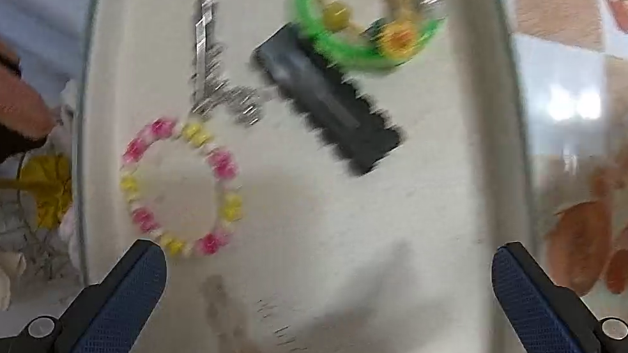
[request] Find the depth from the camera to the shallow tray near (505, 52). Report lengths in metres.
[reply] 0.167m
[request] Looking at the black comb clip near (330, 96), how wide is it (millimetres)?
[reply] 28mm
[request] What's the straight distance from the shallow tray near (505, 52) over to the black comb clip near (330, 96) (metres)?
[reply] 0.086m
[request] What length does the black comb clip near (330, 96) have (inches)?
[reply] 3.1in
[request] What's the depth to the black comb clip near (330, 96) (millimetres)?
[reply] 189mm
